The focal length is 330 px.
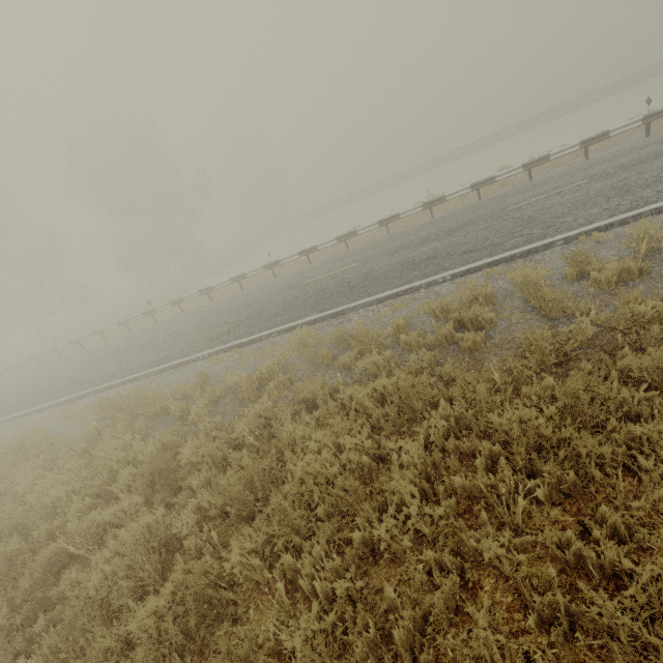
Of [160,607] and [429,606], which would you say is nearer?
[429,606]

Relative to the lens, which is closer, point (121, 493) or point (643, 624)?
point (643, 624)

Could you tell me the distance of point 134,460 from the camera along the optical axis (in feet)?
21.9

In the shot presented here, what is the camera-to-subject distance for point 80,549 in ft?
16.4

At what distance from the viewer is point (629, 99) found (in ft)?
97.6

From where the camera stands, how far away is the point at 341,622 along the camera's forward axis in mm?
2938

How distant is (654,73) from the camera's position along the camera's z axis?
3297 cm

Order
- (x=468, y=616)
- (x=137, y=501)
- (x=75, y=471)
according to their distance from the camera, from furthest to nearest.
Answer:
(x=75, y=471) > (x=137, y=501) > (x=468, y=616)

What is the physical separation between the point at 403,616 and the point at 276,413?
3666mm

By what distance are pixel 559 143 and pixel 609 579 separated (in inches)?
1162

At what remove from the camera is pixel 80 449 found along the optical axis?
7.57 metres

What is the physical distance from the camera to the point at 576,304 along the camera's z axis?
5129 millimetres

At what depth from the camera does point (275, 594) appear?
312 centimetres

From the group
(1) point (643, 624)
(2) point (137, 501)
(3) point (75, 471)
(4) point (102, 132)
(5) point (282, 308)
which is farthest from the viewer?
(4) point (102, 132)

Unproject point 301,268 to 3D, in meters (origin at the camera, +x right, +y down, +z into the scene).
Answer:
(-1.43, -3.03, 16.02)

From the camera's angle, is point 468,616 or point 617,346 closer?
point 468,616

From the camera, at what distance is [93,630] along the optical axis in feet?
11.3

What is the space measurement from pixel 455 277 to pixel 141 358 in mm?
11480
